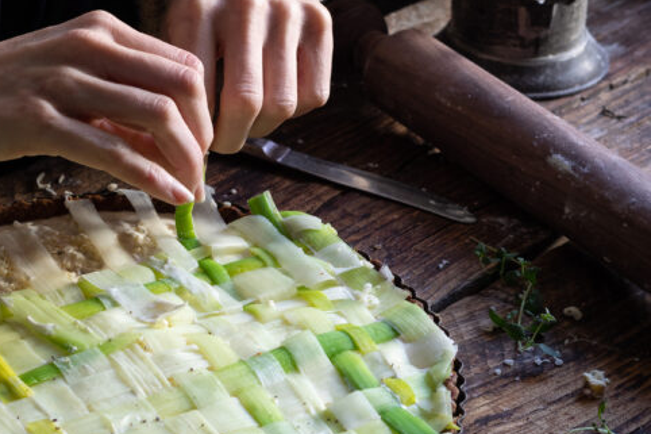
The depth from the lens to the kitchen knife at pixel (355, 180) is 37.6 in.
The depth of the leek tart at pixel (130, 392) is 32.2 in.
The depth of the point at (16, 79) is 33.3 in.
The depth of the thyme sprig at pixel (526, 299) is 34.6 in.
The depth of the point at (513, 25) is 40.7 in.
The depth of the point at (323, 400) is 32.2 in.
